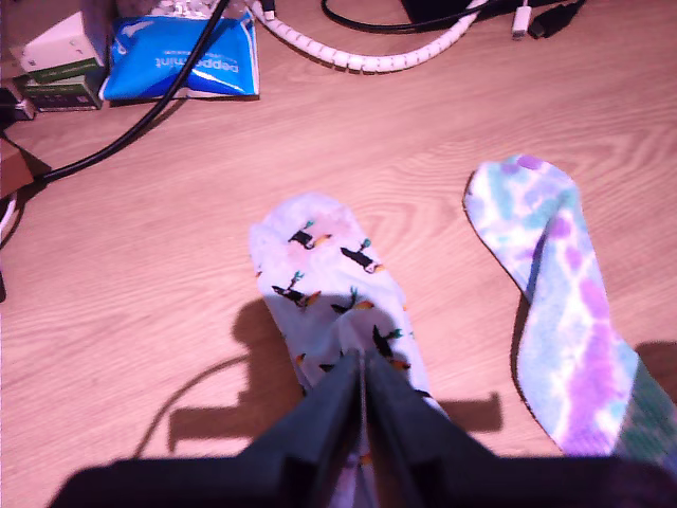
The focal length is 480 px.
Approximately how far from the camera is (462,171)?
1.181 feet

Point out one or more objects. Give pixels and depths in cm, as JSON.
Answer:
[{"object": "figured sock", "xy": [332, 279], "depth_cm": 28.7}]

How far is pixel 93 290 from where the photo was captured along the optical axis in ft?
1.050

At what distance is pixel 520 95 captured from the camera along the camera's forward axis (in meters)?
0.389

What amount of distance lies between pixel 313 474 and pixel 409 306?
250mm

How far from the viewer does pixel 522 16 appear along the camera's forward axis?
413 mm

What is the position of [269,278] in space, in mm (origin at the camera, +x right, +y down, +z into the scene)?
(-47, 12, 295)

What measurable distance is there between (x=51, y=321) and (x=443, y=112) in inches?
12.57

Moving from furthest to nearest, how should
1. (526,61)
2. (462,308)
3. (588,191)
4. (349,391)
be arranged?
(526,61) → (588,191) → (462,308) → (349,391)

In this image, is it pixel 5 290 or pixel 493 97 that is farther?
pixel 493 97

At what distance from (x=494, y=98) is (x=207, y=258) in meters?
0.258

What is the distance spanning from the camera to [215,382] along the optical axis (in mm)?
296

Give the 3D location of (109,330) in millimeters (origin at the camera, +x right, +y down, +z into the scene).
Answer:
(-152, 45, 309)

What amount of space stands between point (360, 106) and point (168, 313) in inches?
8.49

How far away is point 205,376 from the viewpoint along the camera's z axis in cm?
29.7

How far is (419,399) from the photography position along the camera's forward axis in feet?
0.329

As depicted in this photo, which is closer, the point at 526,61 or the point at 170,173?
the point at 170,173

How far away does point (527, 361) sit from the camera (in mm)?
280
